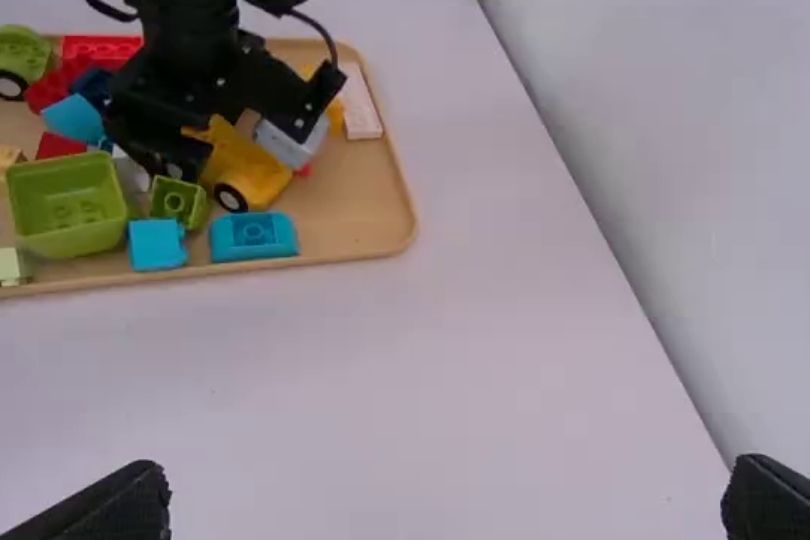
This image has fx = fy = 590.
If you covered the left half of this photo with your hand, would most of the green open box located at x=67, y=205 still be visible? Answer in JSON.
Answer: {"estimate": "no"}
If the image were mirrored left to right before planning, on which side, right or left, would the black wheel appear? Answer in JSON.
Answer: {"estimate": "right"}
